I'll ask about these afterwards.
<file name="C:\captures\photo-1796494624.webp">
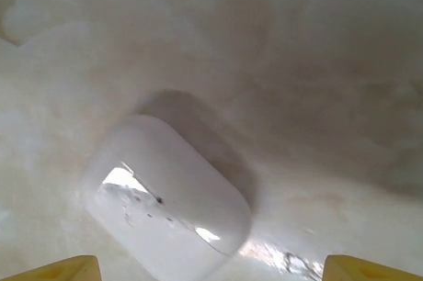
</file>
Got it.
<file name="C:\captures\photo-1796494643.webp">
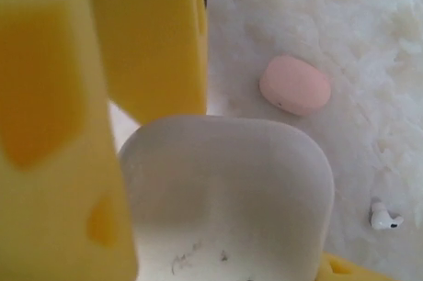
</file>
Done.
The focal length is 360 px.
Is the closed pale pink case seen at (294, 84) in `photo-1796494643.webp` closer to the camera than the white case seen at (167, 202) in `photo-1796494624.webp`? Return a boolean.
False
